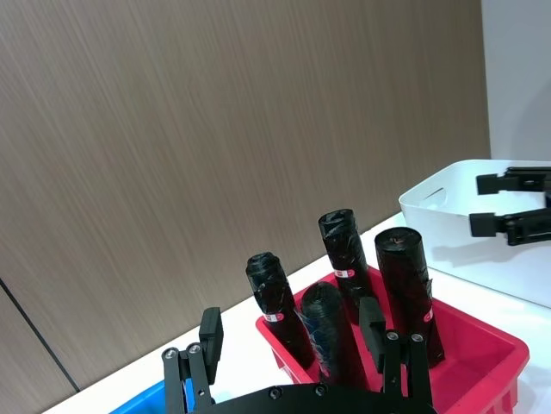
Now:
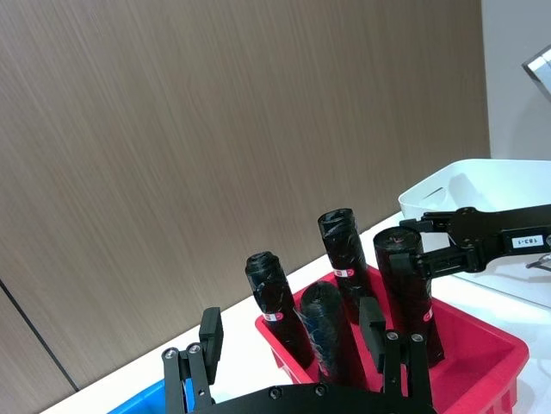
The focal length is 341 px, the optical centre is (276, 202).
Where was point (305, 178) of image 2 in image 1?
[305, 178]
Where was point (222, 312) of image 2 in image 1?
[223, 313]
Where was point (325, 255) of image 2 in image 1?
[325, 256]
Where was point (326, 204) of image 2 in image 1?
[327, 205]
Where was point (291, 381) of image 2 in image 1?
[291, 381]
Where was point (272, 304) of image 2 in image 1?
[273, 304]
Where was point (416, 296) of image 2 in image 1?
[416, 296]
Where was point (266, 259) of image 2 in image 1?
[267, 259]
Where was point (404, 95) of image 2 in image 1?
[404, 95]
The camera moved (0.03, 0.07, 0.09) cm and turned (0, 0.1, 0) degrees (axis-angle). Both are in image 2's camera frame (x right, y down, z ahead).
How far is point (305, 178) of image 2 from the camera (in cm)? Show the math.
Same point in image 1: (305, 178)
Lens distortion: small
Corrected for the turn = (305, 178) rotated by (0, -0.1, 0) degrees = (304, 178)
Disparity in x = 304 − 305 = -1 px, too small to triangulate
Depth by eye ≈ 62.8 cm
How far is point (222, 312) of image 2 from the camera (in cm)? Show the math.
Same point in image 1: (223, 313)
Lens distortion: small
Corrected for the turn = (223, 313) rotated by (0, -0.1, 0) degrees = (222, 313)
Disparity in y = 313 − 312 = 1 px, too small to triangulate
Depth by eye ≈ 60.6 cm
